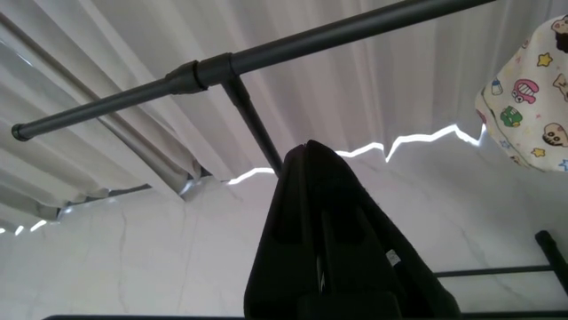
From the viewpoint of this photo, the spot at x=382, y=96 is 1.3 metres away.
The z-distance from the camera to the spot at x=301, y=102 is 1.4 metres.
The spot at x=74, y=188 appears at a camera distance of 1.9 metres.
